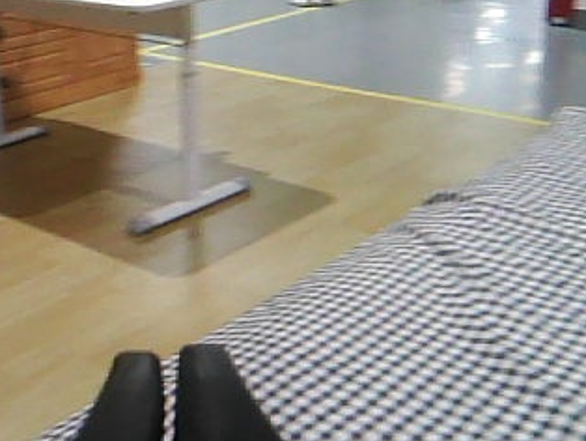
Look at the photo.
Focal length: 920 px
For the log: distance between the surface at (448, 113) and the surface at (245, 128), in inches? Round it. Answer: 32 inches
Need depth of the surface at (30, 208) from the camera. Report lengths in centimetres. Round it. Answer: 276 centimetres
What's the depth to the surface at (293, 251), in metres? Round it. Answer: 2.52 metres
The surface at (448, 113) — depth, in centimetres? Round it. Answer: 377 centimetres
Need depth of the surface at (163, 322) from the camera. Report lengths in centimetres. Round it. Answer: 213 centimetres
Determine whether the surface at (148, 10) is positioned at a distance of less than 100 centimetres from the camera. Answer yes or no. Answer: no
